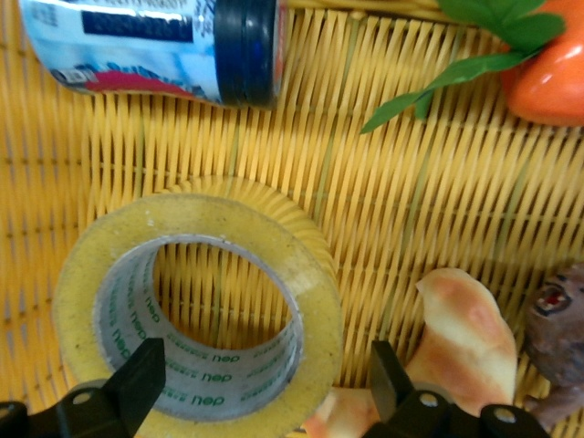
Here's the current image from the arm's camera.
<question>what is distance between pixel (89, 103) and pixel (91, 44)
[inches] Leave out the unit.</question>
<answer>2.4</answer>
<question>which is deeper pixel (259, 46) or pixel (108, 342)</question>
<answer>pixel (108, 342)</answer>
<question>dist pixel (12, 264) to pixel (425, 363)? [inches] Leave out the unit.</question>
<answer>7.6</answer>
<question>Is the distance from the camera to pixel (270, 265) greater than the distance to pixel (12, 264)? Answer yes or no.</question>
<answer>no</answer>
